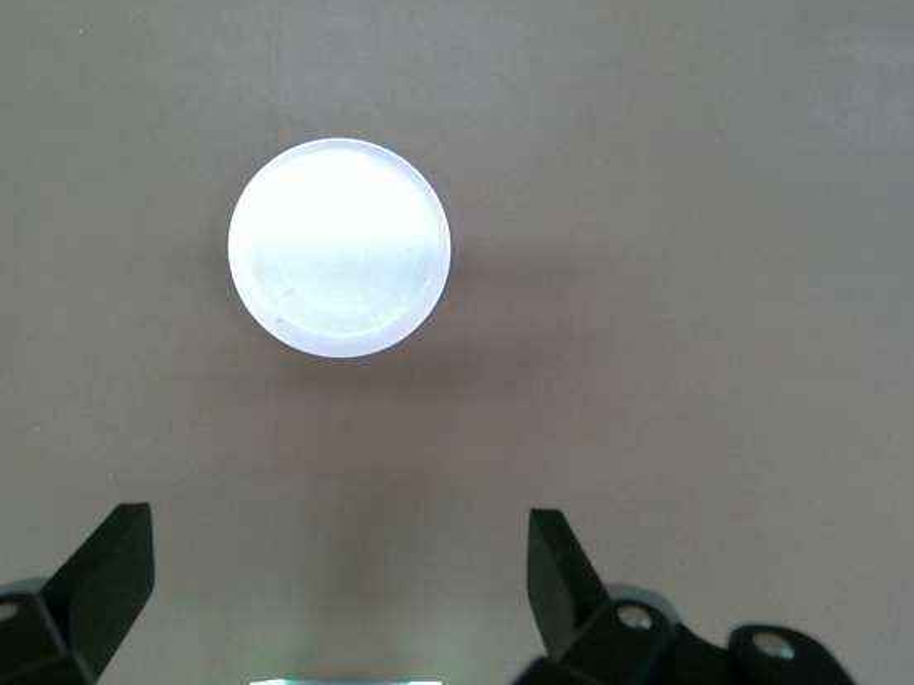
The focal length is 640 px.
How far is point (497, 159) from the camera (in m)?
0.537
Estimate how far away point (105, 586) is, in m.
0.125
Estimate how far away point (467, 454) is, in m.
0.596
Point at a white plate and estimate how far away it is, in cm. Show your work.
Position in the image: (338, 247)
Endpoints: (260, 169), (418, 327)
Apparent size = √((418 − 260)² + (327 − 169)²) = 223 px
Actual size ≈ 18.7 cm
Distance = focal length × actual size ÷ apparent size = 640 × 18.7 ÷ 223 = 53.7 cm
